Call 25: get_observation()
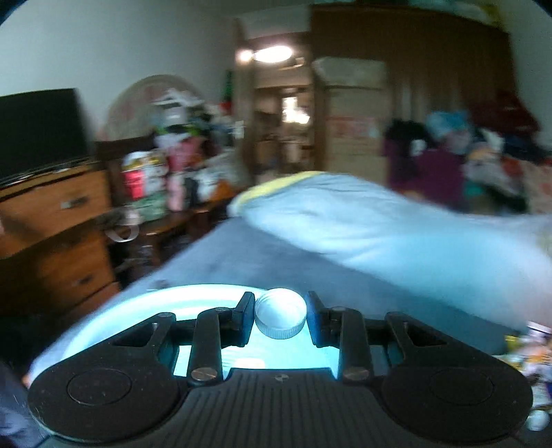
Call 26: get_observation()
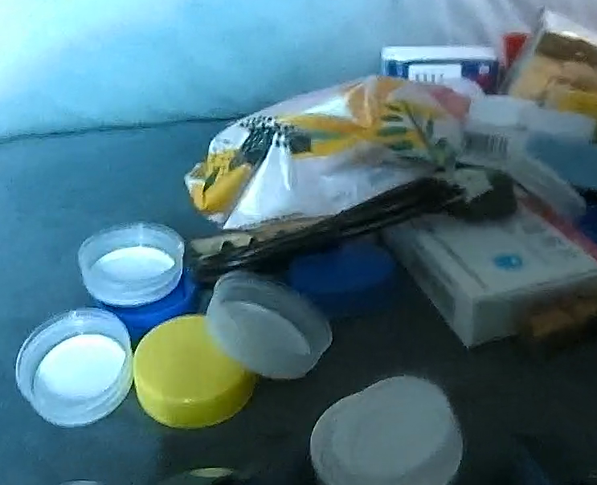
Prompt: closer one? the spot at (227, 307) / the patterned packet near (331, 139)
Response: The spot at (227, 307)

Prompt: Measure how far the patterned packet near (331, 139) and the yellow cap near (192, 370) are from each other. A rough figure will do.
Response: Around 0.1 meters

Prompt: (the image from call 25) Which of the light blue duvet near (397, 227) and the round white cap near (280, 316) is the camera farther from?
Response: The light blue duvet

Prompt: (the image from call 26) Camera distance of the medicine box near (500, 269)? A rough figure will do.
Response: Around 0.2 meters

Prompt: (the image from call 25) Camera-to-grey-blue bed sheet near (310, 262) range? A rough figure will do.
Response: Around 0.7 meters

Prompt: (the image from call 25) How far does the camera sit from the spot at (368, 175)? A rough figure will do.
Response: Around 1.7 meters

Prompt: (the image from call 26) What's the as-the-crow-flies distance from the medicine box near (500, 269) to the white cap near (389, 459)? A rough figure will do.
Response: Around 0.1 meters

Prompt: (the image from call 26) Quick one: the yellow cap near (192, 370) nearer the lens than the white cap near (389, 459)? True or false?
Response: False

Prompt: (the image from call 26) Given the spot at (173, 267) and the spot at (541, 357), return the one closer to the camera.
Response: The spot at (541, 357)

